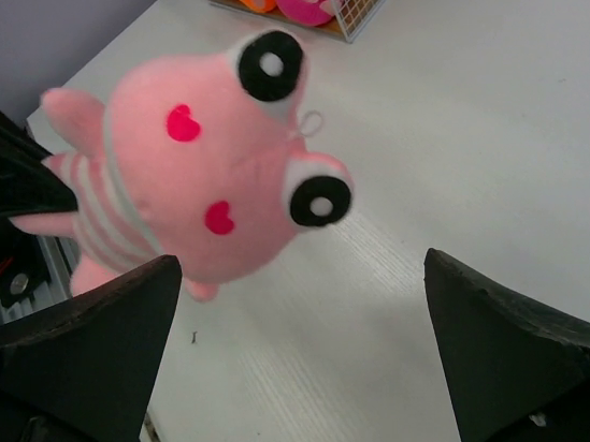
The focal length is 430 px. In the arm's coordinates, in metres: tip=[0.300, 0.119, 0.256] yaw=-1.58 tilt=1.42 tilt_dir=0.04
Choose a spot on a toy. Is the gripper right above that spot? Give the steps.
Toy: at (192, 168)
Spot straight below the gripper: (408, 370)
Offset right in the image ≈ -0.046 m
Offset up in the image ≈ 0.046 m
Image right, in the arm's axes = (cos(yaw), sin(yaw)) = (cos(-1.58), sin(-1.58)) = (-0.009, -1.000)
Image up, in the arm's axes = (-sin(yaw), cos(yaw)) = (1.000, -0.009)
Move = offset right * image right + offset up * image up = -0.046 * (-0.009, -1.000) + 0.046 * (1.000, -0.009) = (0.046, 0.046) m
New position = tip + move = (0.300, 0.119) + (0.046, 0.046) = (0.346, 0.165) m
Length of the move = sqrt(0.046^2 + 0.046^2) = 0.065 m
Lined up (within 0.02 m)? 0.065 >= 0.02, so no
